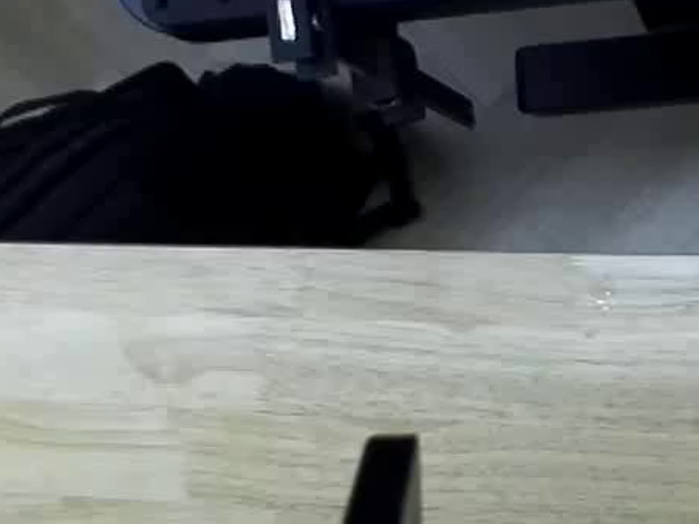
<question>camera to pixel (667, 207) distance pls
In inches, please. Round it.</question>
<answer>That's 55 in.</answer>
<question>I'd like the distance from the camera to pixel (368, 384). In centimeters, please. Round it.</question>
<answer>Somewhere near 59 cm.</answer>
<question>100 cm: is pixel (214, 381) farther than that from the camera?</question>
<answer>no</answer>
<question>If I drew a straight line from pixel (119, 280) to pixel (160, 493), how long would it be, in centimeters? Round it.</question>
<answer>Straight line: 12 cm.</answer>
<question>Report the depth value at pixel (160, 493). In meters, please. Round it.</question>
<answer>I'd estimate 0.63 m.</answer>
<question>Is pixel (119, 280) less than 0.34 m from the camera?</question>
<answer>no</answer>
